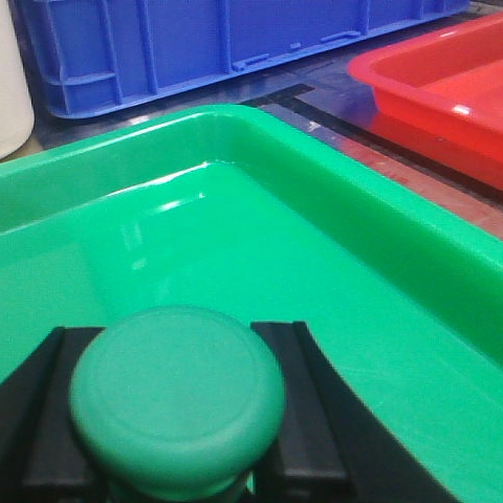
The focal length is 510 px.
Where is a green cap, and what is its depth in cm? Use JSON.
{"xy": [177, 395], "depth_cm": 8.5}
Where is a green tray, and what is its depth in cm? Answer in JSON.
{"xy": [201, 219], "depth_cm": 27.0}
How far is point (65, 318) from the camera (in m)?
0.224
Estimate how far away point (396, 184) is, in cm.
22.4
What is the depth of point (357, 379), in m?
0.181
